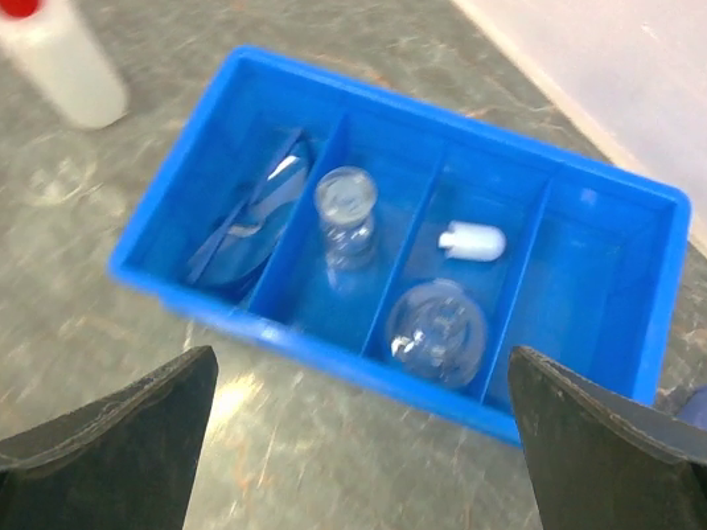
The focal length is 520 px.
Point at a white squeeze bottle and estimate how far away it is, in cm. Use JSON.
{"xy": [42, 31], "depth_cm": 36.4}
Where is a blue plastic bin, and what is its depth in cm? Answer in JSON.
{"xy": [583, 284], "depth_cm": 41.6}
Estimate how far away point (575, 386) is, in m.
0.11
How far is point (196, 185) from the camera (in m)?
0.38
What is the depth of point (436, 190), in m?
0.43
